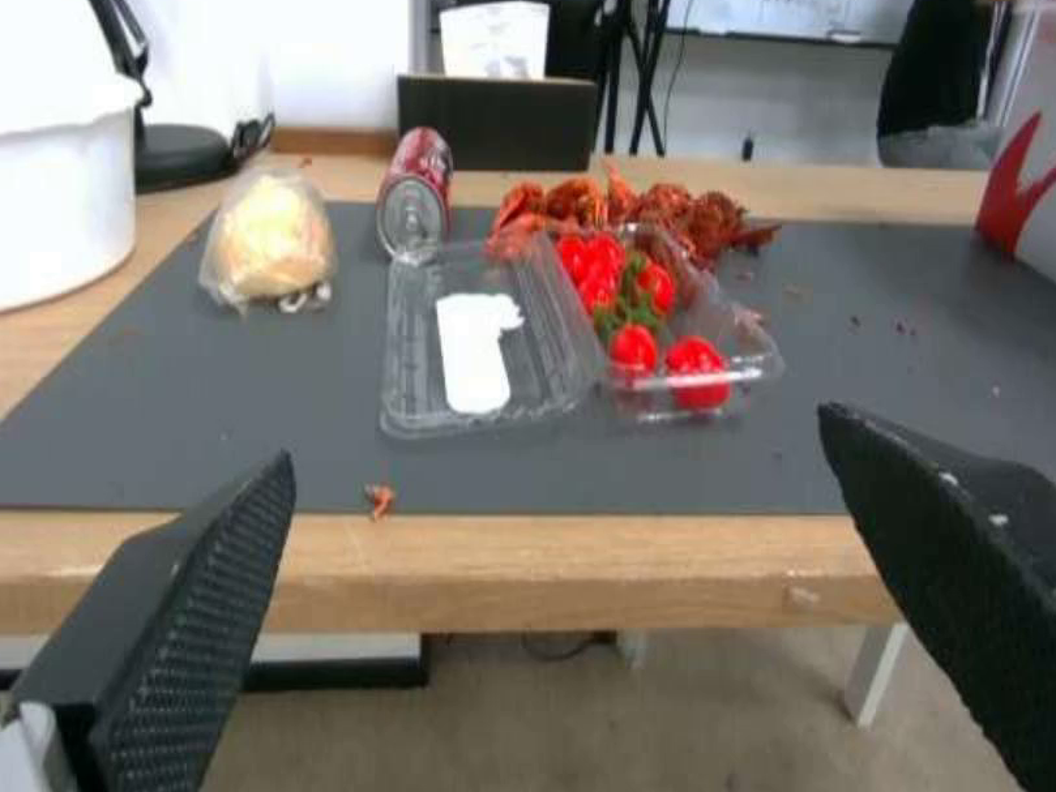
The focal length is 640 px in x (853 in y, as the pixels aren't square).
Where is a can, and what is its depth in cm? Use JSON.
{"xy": [415, 187], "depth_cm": 47.9}
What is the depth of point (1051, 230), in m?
0.53
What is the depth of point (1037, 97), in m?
0.55
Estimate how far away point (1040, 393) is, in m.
0.38
